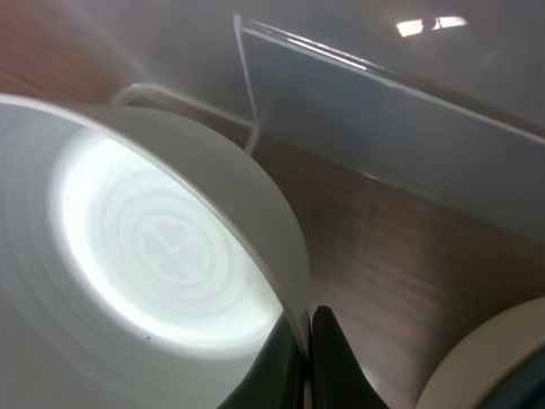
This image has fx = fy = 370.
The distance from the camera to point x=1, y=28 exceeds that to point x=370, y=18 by 3.2 centimetres.
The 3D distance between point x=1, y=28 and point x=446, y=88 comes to 24.2 centimetres.
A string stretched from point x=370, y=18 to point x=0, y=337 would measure 20.6 centimetres.
